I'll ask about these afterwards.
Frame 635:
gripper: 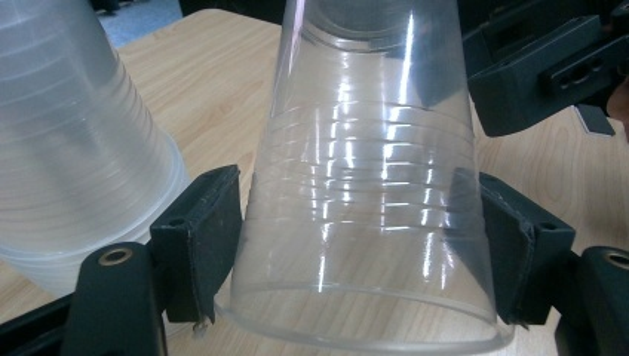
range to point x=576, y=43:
3.8 inches.
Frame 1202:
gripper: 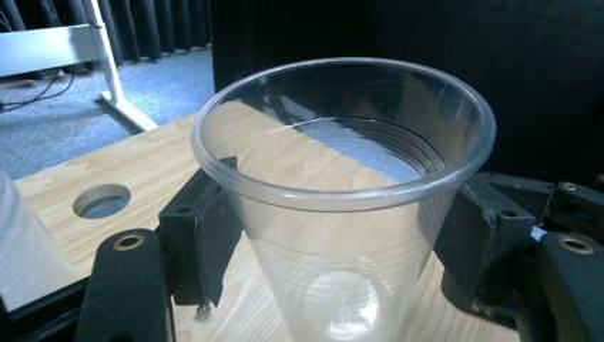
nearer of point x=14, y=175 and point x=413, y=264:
Point x=413, y=264.
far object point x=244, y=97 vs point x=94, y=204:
Point x=94, y=204.
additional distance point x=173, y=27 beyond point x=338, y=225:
78.1 inches.
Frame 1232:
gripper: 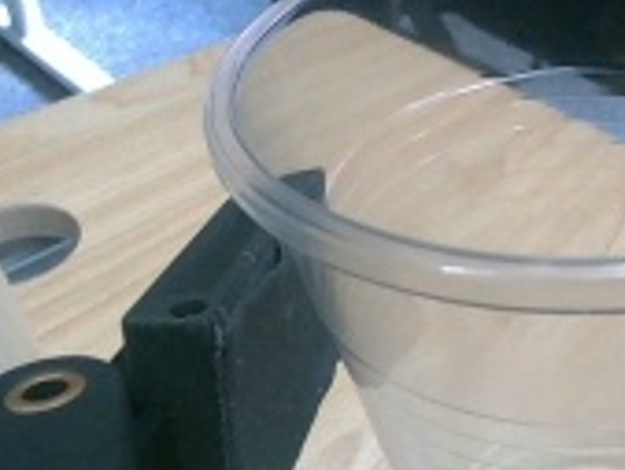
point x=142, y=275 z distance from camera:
13.1 inches.
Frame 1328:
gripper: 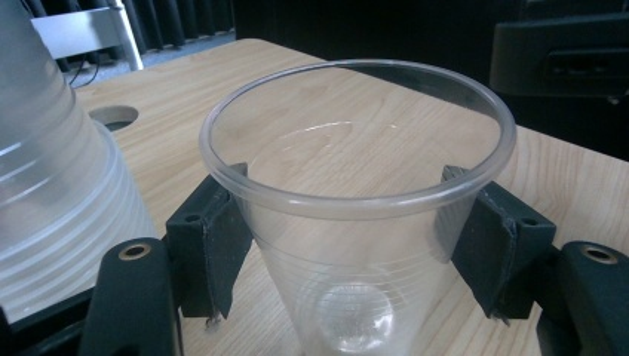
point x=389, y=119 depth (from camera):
4.8 inches.
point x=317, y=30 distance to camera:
49.6 inches.
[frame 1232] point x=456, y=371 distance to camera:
2.7 inches.
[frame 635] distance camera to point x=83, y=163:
3.7 inches.
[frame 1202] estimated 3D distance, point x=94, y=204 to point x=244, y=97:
11.3 inches.
